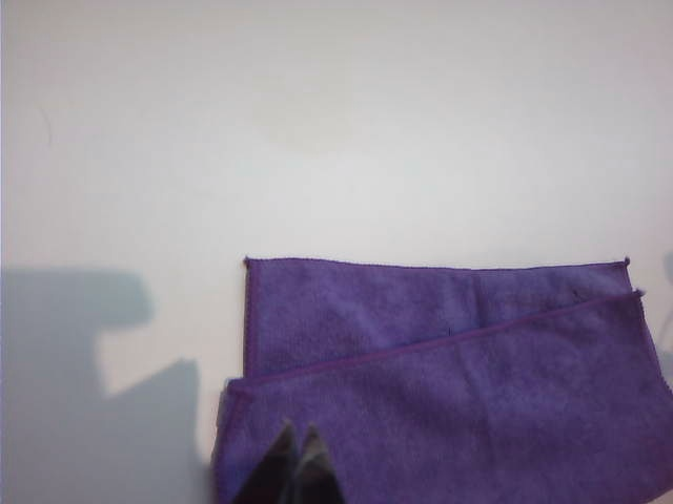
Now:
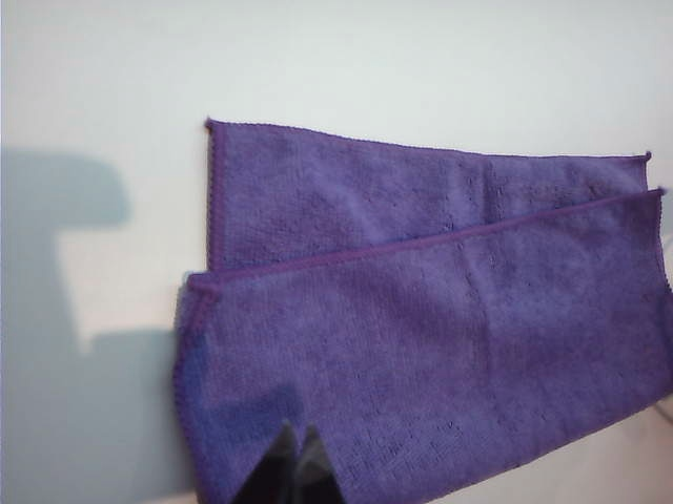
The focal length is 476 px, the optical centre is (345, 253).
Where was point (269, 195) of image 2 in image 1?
[293, 314]
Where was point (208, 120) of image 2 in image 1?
[246, 258]
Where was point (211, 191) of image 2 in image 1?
[248, 313]
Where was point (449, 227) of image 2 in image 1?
[446, 332]
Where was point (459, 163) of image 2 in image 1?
[451, 278]
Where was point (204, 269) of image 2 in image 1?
[241, 375]
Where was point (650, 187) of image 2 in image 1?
[633, 289]
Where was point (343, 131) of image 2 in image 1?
[352, 258]
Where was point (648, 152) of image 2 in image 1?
[626, 258]
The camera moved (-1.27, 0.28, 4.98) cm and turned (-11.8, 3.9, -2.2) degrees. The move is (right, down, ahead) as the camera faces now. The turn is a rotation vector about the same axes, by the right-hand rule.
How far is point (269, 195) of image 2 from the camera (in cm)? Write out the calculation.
In image 1: (293, 314)
Lens distortion: small
Without the rotation = (293, 314) rotated by (11.8, -3.9, 2.2) degrees = (260, 213)
Shift in y = 213 - 195 = 18 px
Pixels from centre = 213 - 253 = -40 px
Depth = (focal length · move down - pixels from centre · move ahead) / shift = (476 · 0.28 - (-40) · 4.98) / 18 = (133.28 - (-199.2)) / 18 = 332.48 / 18 = 18.5 cm
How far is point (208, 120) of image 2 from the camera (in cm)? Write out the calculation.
In image 1: (246, 258)
Lens distortion: small
Without the rotation = (246, 258) rotated by (11.8, -3.9, 2.2) degrees = (211, 153)
Shift in y = 153 - 120 = 33 px
Pixels from centre = 153 - 253 = -100 px
Depth = (focal length · move down - pixels from centre · move ahead) / shift = (476 · 0.28 - (-100) · 4.98) / 33 = (133.28 - (-498)) / 33 = 631.28 / 33 = 19.1 cm
